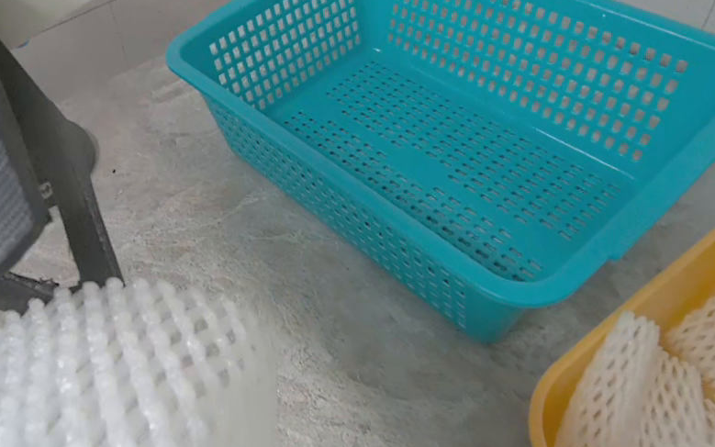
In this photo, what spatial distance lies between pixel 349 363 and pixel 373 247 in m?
0.079

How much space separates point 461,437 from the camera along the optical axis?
0.403 meters

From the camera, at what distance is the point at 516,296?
337 millimetres

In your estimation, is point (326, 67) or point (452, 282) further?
point (326, 67)

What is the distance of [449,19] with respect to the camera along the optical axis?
58.7 centimetres

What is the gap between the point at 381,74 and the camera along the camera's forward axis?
63.0 cm

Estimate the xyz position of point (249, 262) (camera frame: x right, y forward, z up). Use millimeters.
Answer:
(-91, 486, -29)

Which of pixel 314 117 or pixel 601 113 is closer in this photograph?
pixel 601 113

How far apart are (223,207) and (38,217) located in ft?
1.358

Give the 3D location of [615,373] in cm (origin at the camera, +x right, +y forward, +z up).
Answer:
(12.8, 36.0, -7.3)

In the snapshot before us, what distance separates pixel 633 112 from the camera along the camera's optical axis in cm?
51.4

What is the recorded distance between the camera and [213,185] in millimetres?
539

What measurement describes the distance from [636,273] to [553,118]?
0.141m

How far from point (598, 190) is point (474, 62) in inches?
5.84

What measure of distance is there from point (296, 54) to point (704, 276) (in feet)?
1.174

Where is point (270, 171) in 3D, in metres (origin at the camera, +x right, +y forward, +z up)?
(-0.078, 0.517, 0.040)

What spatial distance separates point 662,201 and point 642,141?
15.6cm

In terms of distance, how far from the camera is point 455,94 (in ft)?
1.984

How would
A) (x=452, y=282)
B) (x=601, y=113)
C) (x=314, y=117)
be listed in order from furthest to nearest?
(x=314, y=117)
(x=601, y=113)
(x=452, y=282)

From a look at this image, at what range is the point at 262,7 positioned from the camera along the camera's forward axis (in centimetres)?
54.1

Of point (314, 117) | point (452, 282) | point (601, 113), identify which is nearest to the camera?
point (452, 282)

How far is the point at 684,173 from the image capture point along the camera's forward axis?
15.39 inches
